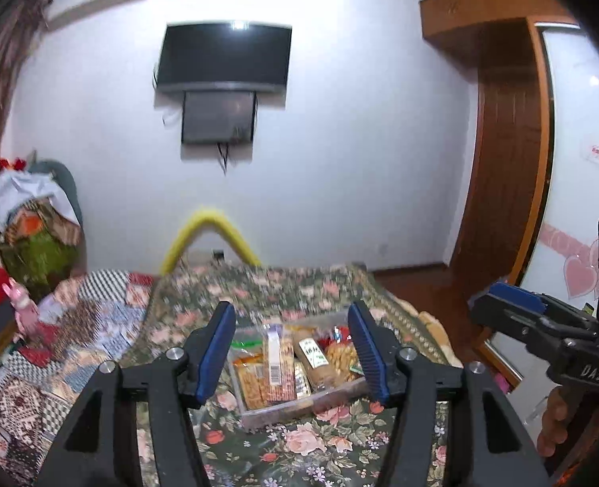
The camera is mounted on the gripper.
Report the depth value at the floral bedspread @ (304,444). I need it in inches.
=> I'd say 10.4 in.
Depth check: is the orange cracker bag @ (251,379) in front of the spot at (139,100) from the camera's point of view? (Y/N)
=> Y
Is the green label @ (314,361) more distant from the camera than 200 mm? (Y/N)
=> Y
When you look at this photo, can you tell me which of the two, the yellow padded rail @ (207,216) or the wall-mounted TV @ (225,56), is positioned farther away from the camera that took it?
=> It would be the yellow padded rail.
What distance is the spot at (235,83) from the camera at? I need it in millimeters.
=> Approximately 1062 mm.
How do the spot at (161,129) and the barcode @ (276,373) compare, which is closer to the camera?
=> The barcode @ (276,373) is the nearer one.
